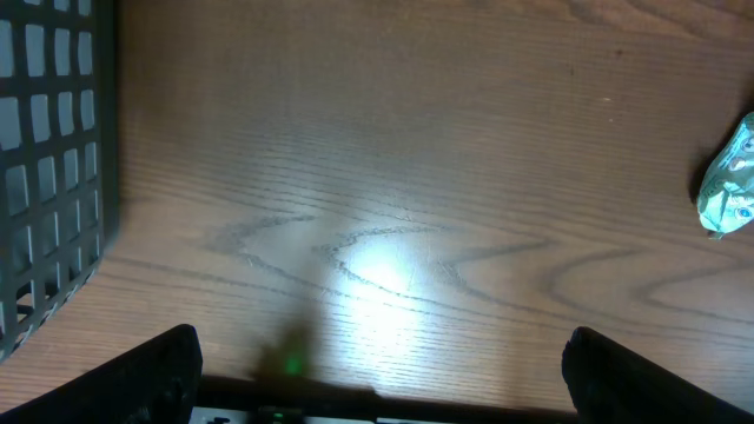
<question>On which side, left or right, of the fingers is the teal packet at (726, 193)? Return JSON.</question>
<answer>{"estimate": "right"}</answer>
<question>From the fingertips, how far forward (along the gripper axis) is the teal packet at (726, 193)? Answer in centimetres. Return JSON.</question>
<answer>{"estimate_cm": 20.6}</answer>
